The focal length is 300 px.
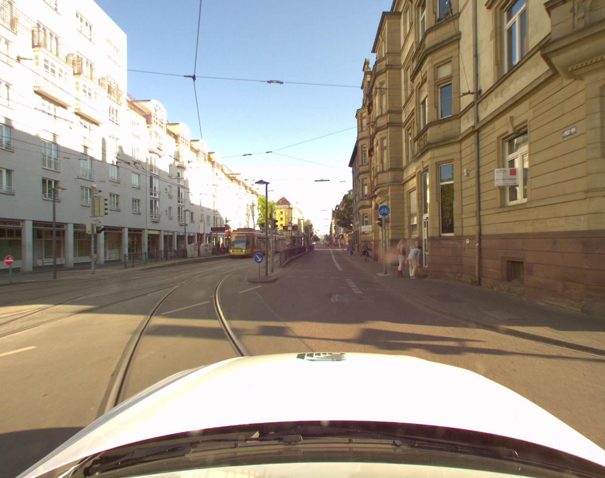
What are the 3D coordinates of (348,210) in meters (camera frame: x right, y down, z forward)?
(10.11, -6.13, 63.92)

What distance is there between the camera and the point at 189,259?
2531cm

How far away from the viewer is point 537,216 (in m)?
7.35

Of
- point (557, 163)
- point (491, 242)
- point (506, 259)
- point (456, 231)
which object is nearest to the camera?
point (557, 163)

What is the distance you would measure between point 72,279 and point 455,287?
47.5 feet

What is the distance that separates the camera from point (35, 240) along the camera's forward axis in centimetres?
2483

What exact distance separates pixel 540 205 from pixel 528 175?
93 centimetres

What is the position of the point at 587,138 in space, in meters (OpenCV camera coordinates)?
(5.84, -2.03, 5.78)

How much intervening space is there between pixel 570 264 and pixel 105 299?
425 inches

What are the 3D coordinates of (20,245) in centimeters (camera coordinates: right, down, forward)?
(-1896, 41, 2109)

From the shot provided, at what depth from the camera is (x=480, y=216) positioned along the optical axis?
1004 centimetres

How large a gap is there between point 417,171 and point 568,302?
8.79 metres

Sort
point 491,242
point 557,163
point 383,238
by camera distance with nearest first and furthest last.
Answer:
point 557,163 → point 491,242 → point 383,238

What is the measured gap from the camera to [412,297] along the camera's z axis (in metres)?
8.32

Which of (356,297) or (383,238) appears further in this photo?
(383,238)

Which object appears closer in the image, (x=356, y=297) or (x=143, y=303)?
(x=143, y=303)

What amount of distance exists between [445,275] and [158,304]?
32.9ft

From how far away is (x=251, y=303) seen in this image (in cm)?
691

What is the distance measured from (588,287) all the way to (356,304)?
185 inches

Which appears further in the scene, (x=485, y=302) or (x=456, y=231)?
(x=456, y=231)

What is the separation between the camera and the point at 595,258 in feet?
18.4

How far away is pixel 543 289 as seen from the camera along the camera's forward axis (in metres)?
7.00

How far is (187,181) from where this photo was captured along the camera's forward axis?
44.6m
